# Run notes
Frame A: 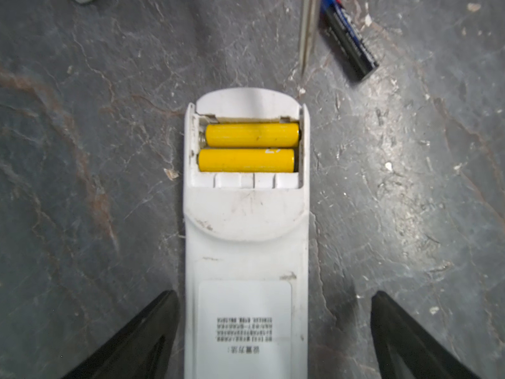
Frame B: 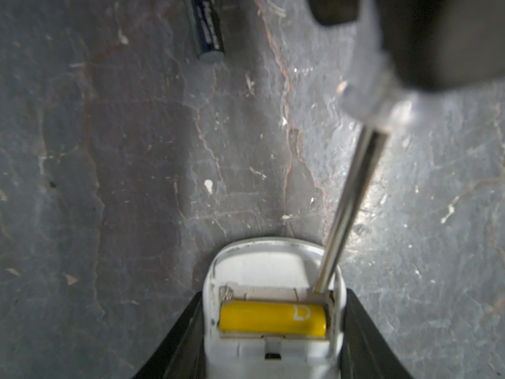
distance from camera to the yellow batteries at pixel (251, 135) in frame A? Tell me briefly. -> About 9.5 centimeters from the camera.
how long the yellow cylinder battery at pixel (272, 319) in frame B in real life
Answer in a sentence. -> I'd say 4.1 centimeters.
